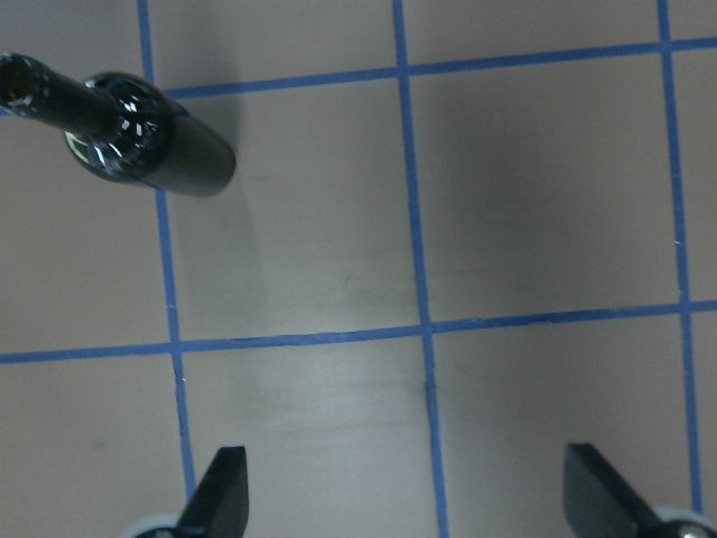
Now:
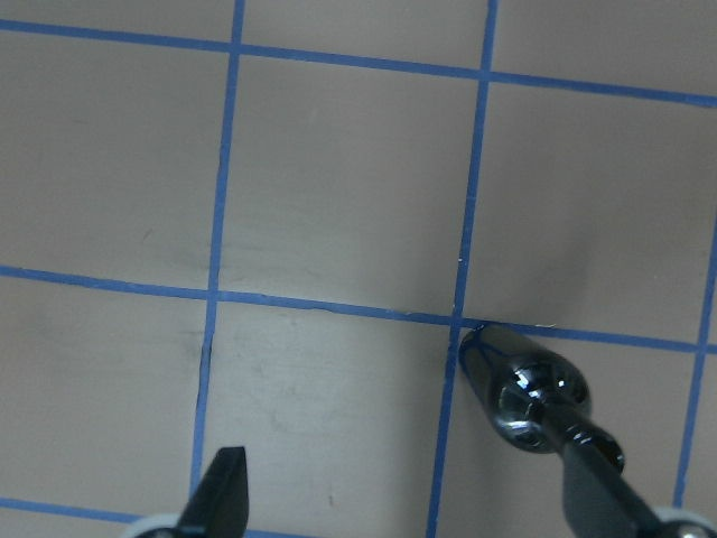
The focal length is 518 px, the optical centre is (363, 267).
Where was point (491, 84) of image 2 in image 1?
[674, 54]
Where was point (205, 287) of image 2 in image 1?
[417, 322]
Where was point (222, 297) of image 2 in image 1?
[436, 329]
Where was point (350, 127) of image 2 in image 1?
[536, 128]
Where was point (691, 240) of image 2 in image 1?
out of view
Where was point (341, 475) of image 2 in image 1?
hidden
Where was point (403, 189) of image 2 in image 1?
[604, 181]
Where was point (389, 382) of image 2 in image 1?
[625, 383]
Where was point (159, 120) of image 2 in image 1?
[339, 161]
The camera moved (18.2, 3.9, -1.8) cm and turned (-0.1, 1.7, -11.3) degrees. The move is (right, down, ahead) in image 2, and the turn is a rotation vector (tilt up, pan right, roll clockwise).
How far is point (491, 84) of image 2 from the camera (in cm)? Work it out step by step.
In image 1: (674, 54)
Lens distortion: small
With the camera's turn undone = (674, 54) rotated by (0.1, -1.7, 11.3) degrees = (689, 119)
Disparity in x = 689 - 491 = 198 px
Pixels from centre = 689 - 363 = 326 px
Depth = (focal length * move right - pixels from centre * move ahead) / disparity = (518 * 18.2 - 326 * (-1.8)) / 198 = (9427.6 - (-586.8)) / 198 = 10014.4 / 198 = 50.6 cm
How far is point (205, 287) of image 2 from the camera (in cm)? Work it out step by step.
In image 1: (417, 322)
Lens distortion: small
With the camera's turn undone = (417, 322) rotated by (0.1, -1.7, 11.3) degrees = (390, 329)
Disparity in x = 390 - 205 = 185 px
Pixels from centre = 390 - 363 = 27 px
Depth = (focal length * move right - pixels from centre * move ahead) / disparity = (518 * 18.2 - 27 * (-1.8)) / 185 = (9427.6 - (-48.6)) / 185 = 9476.2 / 185 = 51.2 cm
